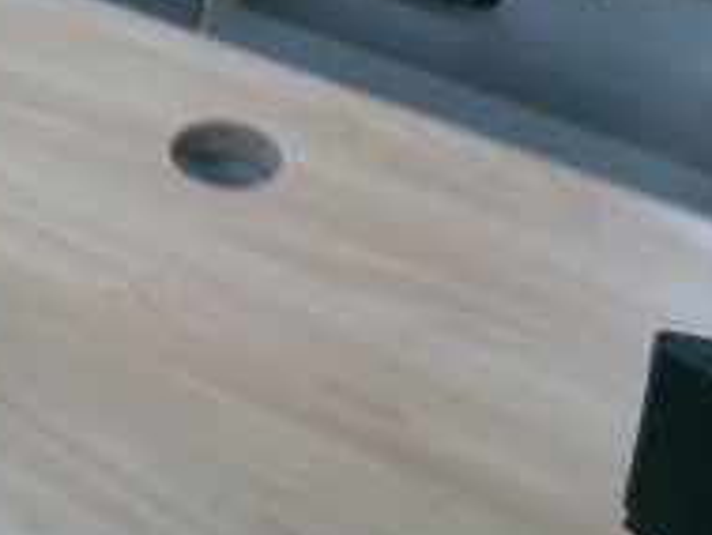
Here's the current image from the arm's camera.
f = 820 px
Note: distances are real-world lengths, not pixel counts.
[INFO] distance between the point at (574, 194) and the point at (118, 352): 8.9 inches
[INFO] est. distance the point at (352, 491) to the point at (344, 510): 0.3 inches
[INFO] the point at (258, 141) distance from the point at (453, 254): 4.0 inches
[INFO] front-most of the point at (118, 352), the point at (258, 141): the point at (118, 352)
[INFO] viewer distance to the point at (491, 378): 11.8 inches
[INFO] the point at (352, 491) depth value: 9.9 inches
